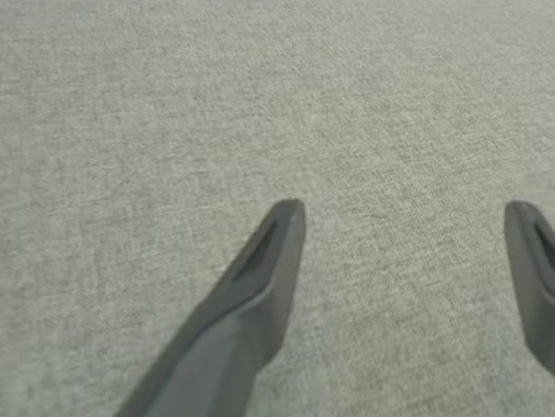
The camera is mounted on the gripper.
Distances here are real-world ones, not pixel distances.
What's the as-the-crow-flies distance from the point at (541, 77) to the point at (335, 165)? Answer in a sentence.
The point at (541, 77) and the point at (335, 165) sit about 120 millimetres from each other.
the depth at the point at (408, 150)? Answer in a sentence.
The distance from the camera to the point at (408, 150) comes out to 157 millimetres.
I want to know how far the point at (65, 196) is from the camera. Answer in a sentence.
The estimated depth of the point at (65, 196) from the camera is 137 millimetres.
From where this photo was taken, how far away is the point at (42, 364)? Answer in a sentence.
From where the picture was taken, the point at (42, 364) is about 108 millimetres away.
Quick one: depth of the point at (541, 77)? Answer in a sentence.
The camera sees the point at (541, 77) at a depth of 200 millimetres.
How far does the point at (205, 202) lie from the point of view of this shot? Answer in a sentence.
Along the camera's viewing axis, the point at (205, 202) is 138 millimetres out.
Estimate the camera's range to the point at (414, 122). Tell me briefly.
The point at (414, 122) is at a depth of 168 millimetres.
